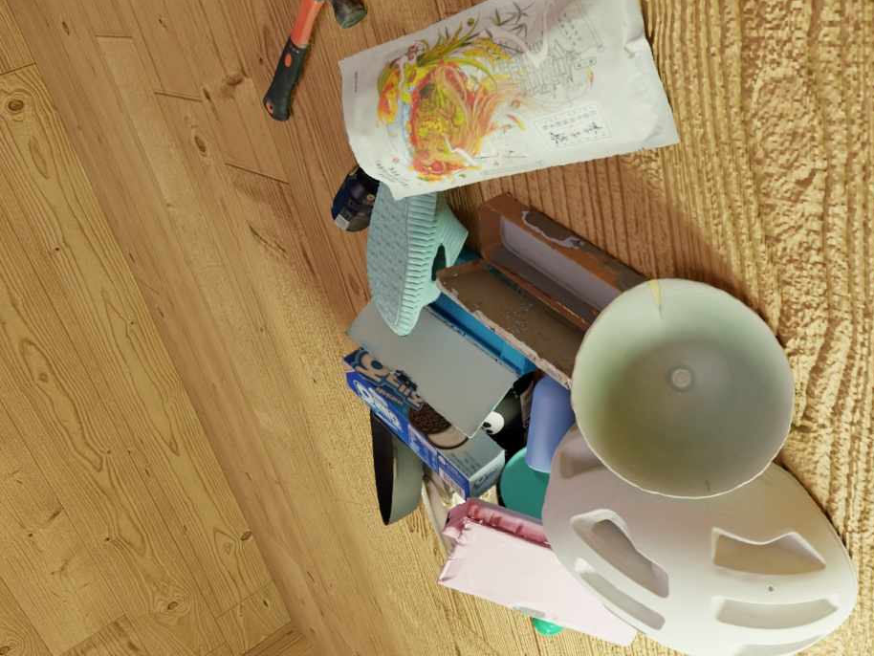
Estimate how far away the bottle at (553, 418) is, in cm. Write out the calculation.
Edges: (555, 380), (544, 473)
True size: about 9.6 cm
Apparent size = sqrt((555 - 544)^2 + (473 - 380)^2) = 94 px
Focal length: about 880 px
Depth = focal length * true size / apparent size = 880 * 9.6 / 94 = 89.9 cm
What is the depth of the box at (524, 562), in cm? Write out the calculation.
Edges: (445, 561), (636, 630)
True size: about 21.8 cm
Apparent size = sqrt((636 - 445)^2 + (630 - 561)^2) = 203 px
Depth = focal length * true size / apparent size = 880 * 21.8 / 203 = 94.5 cm
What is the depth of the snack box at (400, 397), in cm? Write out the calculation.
Edges: (346, 356), (495, 484)
True size: about 22.5 cm
Apparent size = sqrt((495 - 346)^2 + (484 - 356)^2) = 196 px
Depth = focal length * true size / apparent size = 880 * 22.5 / 196 = 101.0 cm
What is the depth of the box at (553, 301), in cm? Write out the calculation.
Edges: (480, 205), (615, 299)
True size: about 15.1 cm
Apparent size = sqrt((615 - 480)^2 + (299 - 205)^2) = 165 px
Depth = focal length * true size / apparent size = 880 * 15.1 / 165 = 80.5 cm
